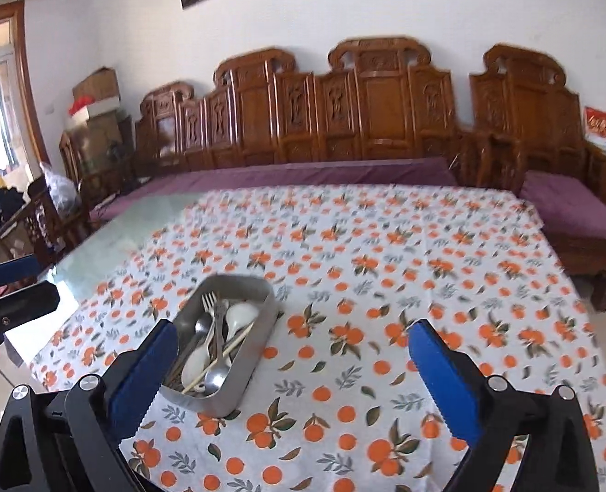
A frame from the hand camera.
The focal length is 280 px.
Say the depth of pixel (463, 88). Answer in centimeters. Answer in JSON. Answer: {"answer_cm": 110.6}
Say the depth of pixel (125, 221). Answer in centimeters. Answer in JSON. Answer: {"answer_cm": 87.8}
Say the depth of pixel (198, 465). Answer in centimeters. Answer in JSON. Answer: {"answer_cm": 22.8}
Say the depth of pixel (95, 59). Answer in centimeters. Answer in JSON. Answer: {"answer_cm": 157.7}
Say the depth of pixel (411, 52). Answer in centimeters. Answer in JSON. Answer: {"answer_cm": 108.7}
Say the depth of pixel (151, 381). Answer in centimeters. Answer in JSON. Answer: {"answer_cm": 8.2}
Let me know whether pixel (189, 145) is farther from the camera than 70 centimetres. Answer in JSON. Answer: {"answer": true}
